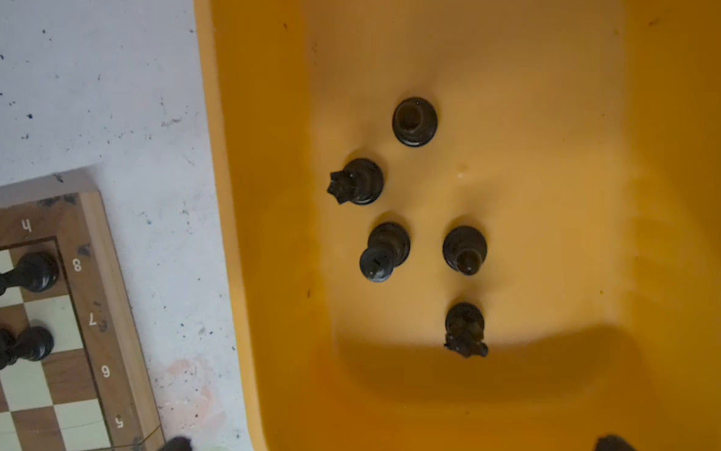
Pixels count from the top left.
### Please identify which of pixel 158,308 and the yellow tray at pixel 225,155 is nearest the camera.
The yellow tray at pixel 225,155

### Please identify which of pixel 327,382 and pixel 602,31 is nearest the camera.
Pixel 602,31

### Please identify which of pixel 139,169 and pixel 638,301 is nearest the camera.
Pixel 638,301

